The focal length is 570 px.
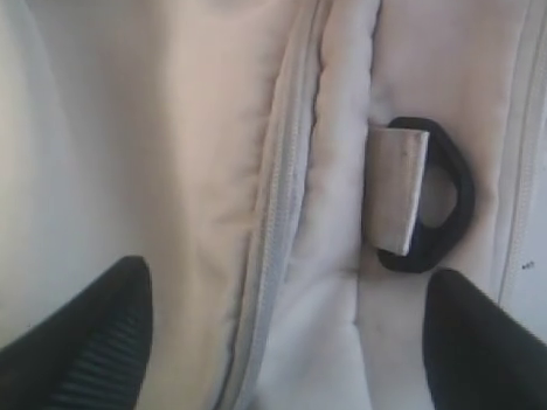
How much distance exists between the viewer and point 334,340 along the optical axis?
172mm

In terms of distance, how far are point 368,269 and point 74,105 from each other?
18.5 centimetres

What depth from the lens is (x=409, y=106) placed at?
17.5 cm

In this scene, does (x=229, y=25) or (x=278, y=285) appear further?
(x=229, y=25)

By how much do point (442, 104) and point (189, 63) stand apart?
162mm

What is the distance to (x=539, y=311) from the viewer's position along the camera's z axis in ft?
1.034

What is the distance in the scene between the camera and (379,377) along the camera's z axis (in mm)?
172

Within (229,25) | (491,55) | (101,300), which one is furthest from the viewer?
(229,25)

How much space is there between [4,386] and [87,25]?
269 mm

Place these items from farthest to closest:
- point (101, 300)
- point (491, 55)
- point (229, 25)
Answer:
point (229, 25) → point (491, 55) → point (101, 300)

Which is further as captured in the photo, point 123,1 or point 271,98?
point 123,1

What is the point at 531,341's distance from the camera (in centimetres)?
9.1

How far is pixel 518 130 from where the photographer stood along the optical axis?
0.171 m

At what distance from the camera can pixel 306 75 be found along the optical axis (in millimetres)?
168

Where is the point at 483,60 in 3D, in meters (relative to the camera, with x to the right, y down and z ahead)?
(0.063, -0.043, 0.168)

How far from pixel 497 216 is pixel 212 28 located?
18.4 centimetres

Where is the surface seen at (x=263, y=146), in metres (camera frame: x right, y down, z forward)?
(-0.003, -0.018, 0.174)

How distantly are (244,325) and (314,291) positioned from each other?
23 millimetres

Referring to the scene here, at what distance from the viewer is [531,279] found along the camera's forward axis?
0.316 meters

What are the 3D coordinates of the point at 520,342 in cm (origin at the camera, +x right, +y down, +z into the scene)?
(3.8, 2.1, 9.0)

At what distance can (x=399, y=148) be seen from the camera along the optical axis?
164 millimetres

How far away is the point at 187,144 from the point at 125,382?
0.198m

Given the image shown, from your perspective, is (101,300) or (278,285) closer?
(101,300)
